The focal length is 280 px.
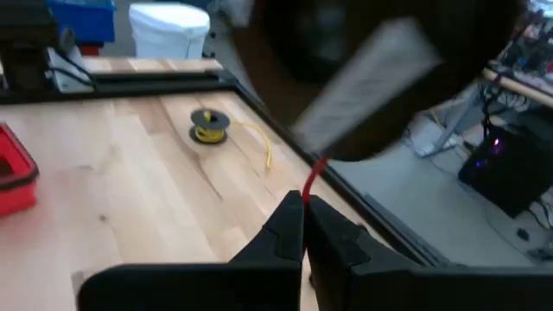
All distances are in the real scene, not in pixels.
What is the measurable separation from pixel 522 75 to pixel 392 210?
50.36 inches

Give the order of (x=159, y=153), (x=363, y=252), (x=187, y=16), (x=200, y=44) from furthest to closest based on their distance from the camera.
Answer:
1. (x=200, y=44)
2. (x=187, y=16)
3. (x=159, y=153)
4. (x=363, y=252)

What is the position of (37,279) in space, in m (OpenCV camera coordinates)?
(-0.221, 0.113, 0.255)

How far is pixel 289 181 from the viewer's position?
0.452 m

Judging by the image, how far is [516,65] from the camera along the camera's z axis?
2.013 m

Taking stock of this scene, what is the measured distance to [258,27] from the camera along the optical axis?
0.224 ft

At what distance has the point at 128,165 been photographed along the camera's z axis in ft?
1.288

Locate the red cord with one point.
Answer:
(308,185)

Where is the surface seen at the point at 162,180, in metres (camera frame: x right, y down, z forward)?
(-0.160, 0.033, 0.386)

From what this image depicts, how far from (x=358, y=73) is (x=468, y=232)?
2.033 metres

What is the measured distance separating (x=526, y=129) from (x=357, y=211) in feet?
6.942

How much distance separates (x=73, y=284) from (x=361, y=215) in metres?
0.361

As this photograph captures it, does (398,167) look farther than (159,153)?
Yes

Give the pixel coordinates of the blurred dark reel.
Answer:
(363, 79)

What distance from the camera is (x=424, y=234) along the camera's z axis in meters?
1.568

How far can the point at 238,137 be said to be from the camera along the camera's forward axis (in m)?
0.514

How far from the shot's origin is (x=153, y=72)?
23.02 inches

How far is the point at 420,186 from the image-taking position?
1.945 meters

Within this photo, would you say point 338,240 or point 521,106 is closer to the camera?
point 338,240
